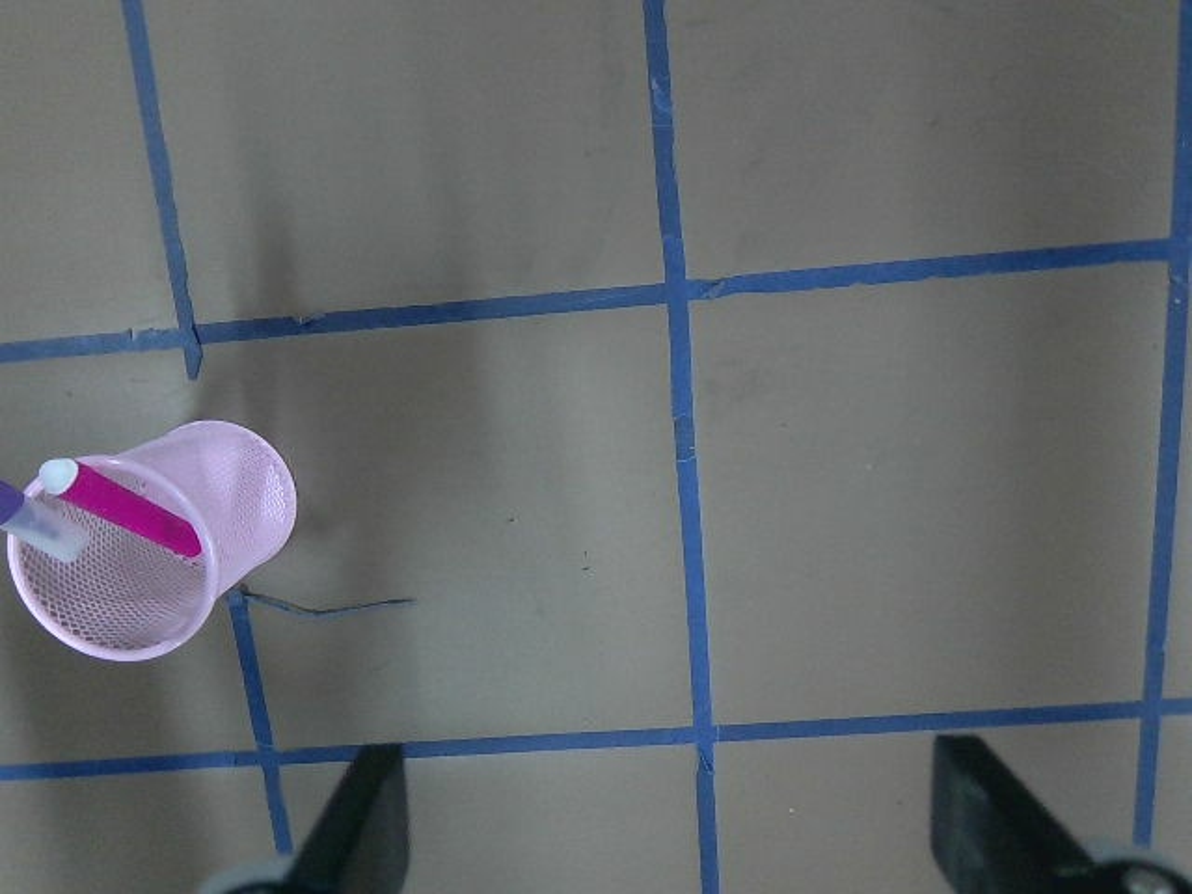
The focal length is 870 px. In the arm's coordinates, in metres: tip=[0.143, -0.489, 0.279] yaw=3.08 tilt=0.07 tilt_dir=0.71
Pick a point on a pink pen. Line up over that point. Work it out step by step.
Pink pen: pixel (67, 479)
Going straight down, the gripper lands at: (652, 471)
Gap right in the image ~ -0.226 m
Gap up in the image ~ 0.022 m
Image right, in the arm's axes = (cos(yaw), sin(yaw)) = (cos(3.08), sin(3.08)) = (-0.998, 0.062)
Image up, in the arm's axes = (-sin(yaw), cos(yaw)) = (-0.062, -0.998)
Move = gap right * image right + gap up * image up = -0.226 * (-0.998, 0.062) + 0.022 * (-0.062, -0.998) = (0.224, -0.036) m
New position = tip + move = (0.143, -0.489) + (0.224, -0.036) = (0.367, -0.525) m
Length of the move = sqrt(0.224**2 + (-0.036)**2) = 0.227 m
Lined up before the move (within 0.02 m)? 0.227 >= 0.02, so no
